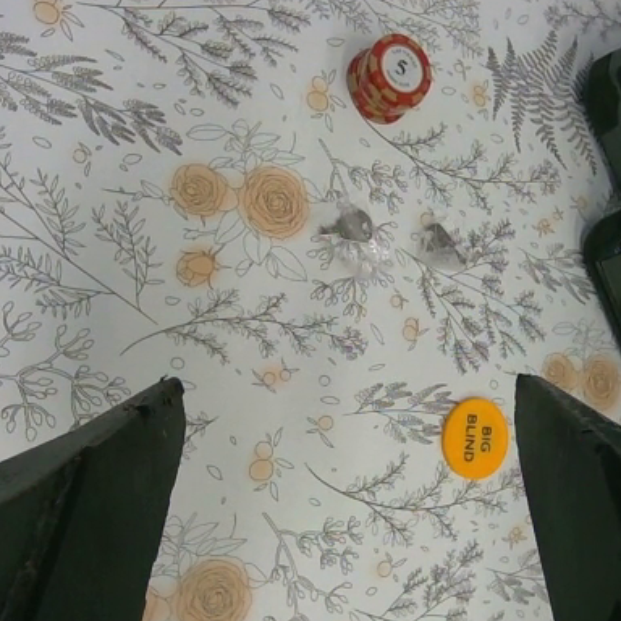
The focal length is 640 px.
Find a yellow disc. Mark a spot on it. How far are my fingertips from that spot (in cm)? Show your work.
Where the fingertips would meet: at (347, 397), depth ≈ 14.9 cm
Yellow disc: at (477, 426), depth ≈ 38.7 cm
Ahead = object depth − fingertip depth = 38.7 − 14.9 = 23.8 cm
Right of the fingertips ≈ 7.6 cm
Down from the fingertips ≈ 4.9 cm
Total distance = √(ahead² + right² + down²) = √(23.8² + 7.6² + 4.9²) = 25.5 cm
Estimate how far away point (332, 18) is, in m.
0.36
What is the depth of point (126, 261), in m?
0.30
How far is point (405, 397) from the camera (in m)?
0.37
